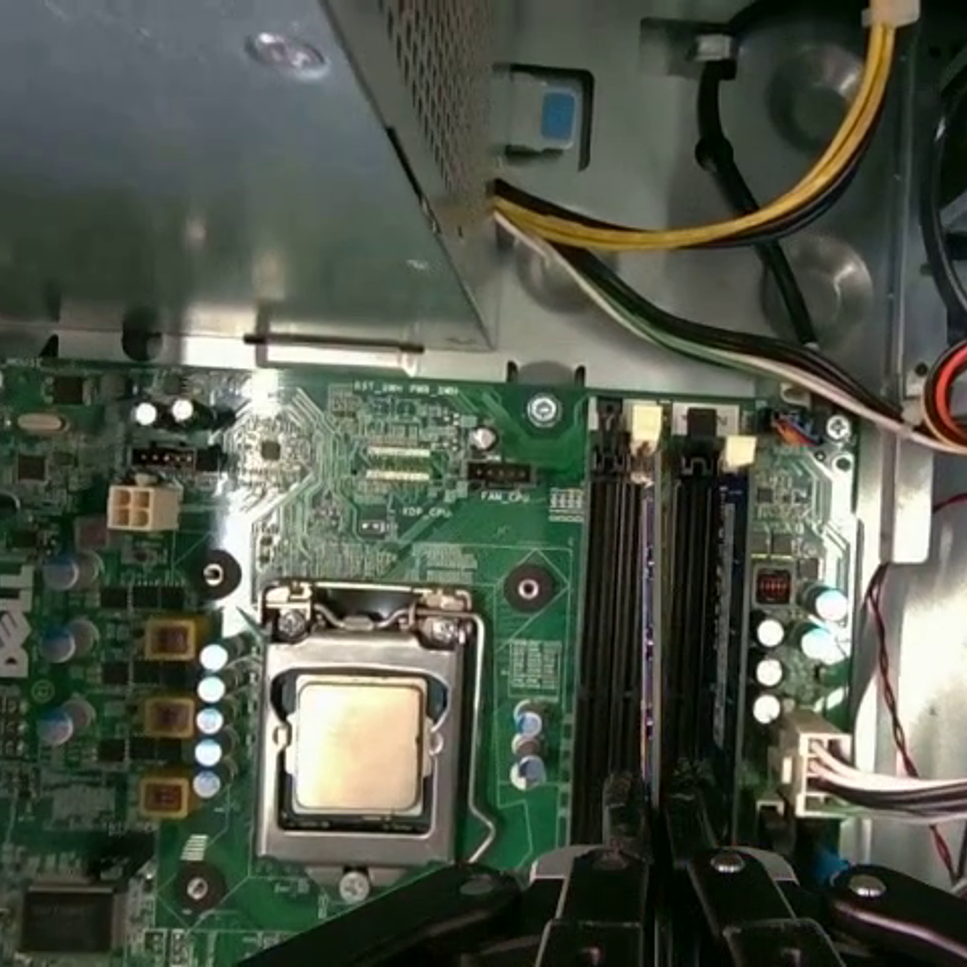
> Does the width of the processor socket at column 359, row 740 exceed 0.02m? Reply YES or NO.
YES.
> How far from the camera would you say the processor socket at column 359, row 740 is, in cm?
18.5cm.
